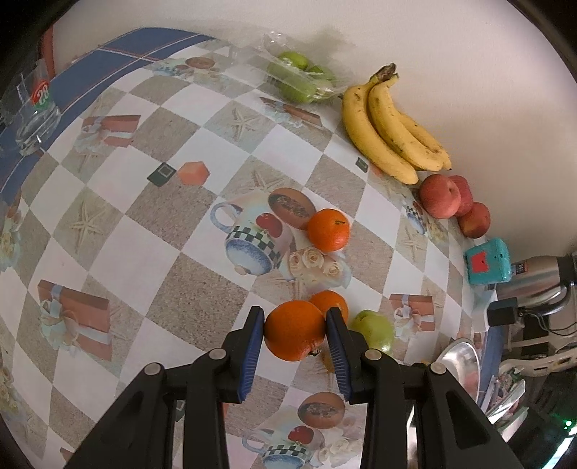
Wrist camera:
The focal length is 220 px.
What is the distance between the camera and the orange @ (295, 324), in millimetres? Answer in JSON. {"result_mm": 111}
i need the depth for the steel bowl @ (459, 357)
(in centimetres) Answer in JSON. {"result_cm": 25.5}
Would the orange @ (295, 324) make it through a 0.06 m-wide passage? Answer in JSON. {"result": true}
